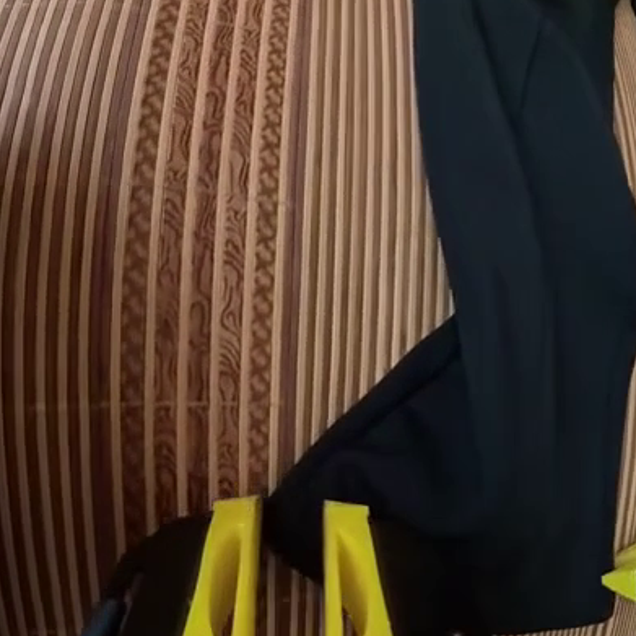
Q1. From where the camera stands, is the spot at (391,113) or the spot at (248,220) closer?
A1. the spot at (248,220)

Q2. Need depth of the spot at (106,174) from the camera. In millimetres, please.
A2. about 208 millimetres

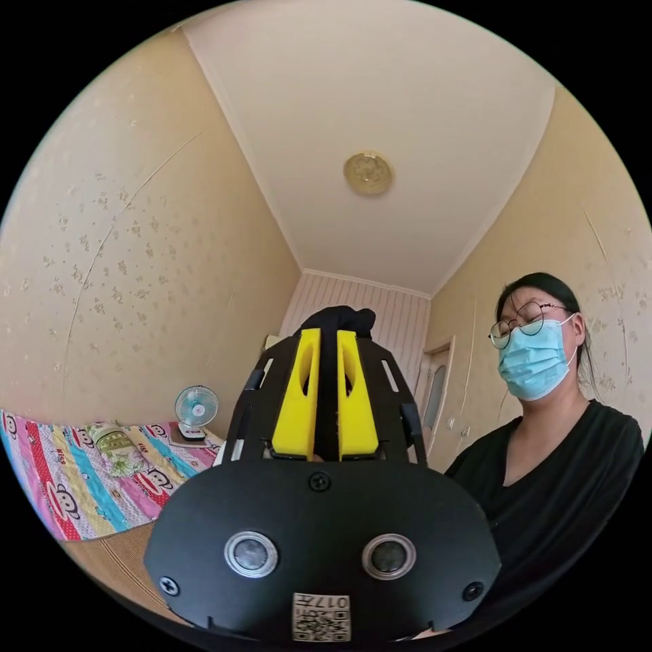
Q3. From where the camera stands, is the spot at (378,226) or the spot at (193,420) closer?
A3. the spot at (193,420)

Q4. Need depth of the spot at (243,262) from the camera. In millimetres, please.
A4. about 2189 millimetres

